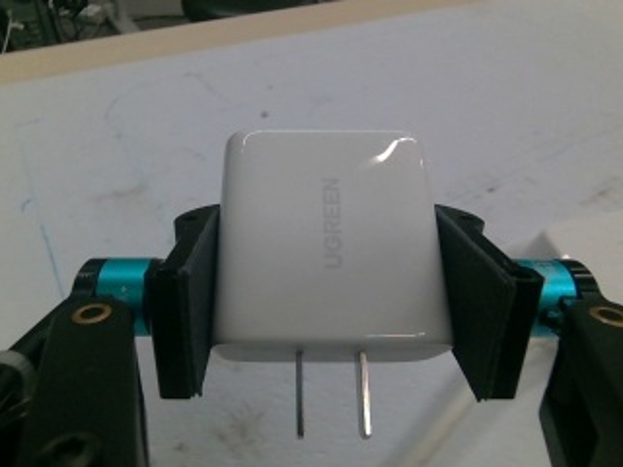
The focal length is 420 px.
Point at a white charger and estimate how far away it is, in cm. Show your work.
Pixel: (333, 294)
Edges: (217, 284), (442, 284)
Apparent size = 442 - 217 = 225 px
Real size: about 4.9 cm
Distance from the camera = focal length * real size / apparent size = 420 * 4.9 / 225 = 9.1 cm
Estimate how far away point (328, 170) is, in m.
0.10
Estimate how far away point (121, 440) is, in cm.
4.7
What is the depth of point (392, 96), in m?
0.31
